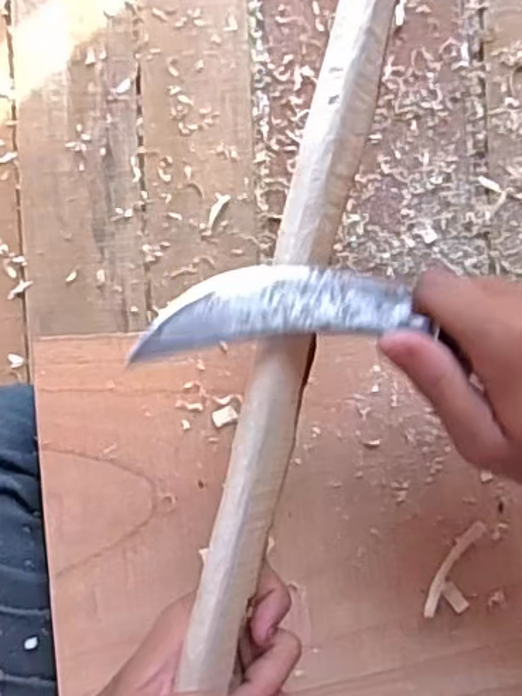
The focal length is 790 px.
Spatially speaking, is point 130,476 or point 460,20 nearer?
point 130,476

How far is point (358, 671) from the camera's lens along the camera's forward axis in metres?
0.385

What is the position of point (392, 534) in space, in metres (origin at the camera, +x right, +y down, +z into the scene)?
(0.065, 0.093, 0.388)

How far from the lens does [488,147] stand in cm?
62.5

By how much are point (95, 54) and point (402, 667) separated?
0.481 metres

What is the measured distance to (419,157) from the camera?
623 millimetres

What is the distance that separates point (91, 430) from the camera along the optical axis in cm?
37.2

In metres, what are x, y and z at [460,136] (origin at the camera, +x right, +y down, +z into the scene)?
(0.157, -0.165, 0.625)

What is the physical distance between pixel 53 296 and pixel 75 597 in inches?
11.27

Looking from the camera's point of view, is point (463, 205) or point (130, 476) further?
point (463, 205)

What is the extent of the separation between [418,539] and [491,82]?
1.299ft

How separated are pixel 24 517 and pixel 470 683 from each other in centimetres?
23.8

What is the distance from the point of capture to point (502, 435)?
287 mm

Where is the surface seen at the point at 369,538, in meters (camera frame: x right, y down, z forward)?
(0.054, 0.094, 0.386)

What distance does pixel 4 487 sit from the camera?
0.382 m

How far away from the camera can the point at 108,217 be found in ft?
1.993

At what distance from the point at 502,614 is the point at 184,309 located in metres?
0.242

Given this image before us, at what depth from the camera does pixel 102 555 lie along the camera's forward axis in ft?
1.223

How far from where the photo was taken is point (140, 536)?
1.232 feet

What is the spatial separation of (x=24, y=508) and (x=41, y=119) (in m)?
0.334
